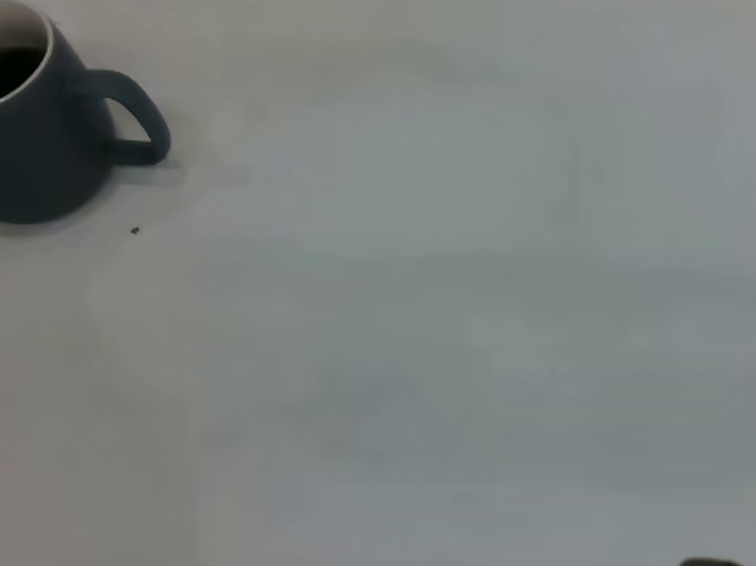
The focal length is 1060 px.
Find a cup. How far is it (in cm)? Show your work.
Position in the image: (13, 132)
Opposite edges: (55, 25), (55, 219)
Apparent size = 219 - 25 = 194 px
Real size ~ 10.2 cm
Distance from the camera = focal length * real size / apparent size = 1060 * 10.2 / 194 = 55.7 cm
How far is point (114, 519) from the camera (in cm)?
48.9
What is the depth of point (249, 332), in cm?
53.9
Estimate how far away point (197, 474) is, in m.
0.500
